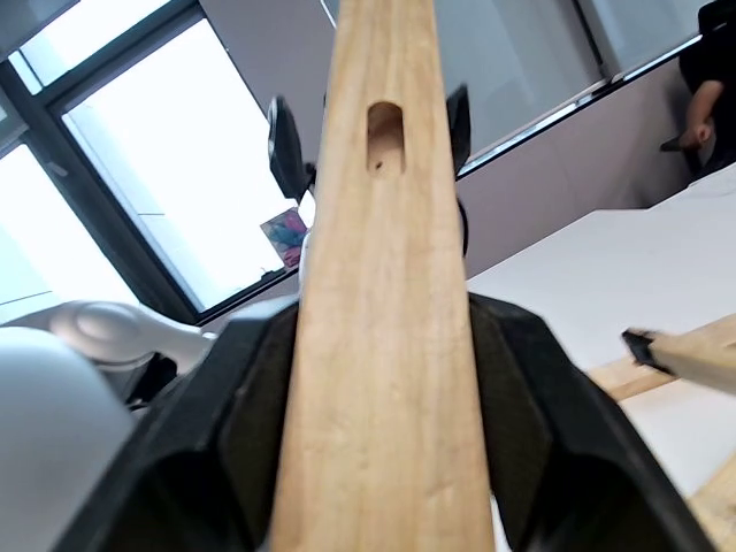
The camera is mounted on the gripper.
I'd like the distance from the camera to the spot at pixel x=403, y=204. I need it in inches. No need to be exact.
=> 3 in
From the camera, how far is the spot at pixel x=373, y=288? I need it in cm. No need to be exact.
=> 8 cm
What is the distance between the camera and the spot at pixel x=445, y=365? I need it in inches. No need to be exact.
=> 3 in
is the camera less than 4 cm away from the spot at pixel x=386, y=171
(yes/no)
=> no
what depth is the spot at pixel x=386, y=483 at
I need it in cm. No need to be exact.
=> 6 cm
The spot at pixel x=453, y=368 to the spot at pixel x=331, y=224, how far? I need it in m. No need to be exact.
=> 0.05 m
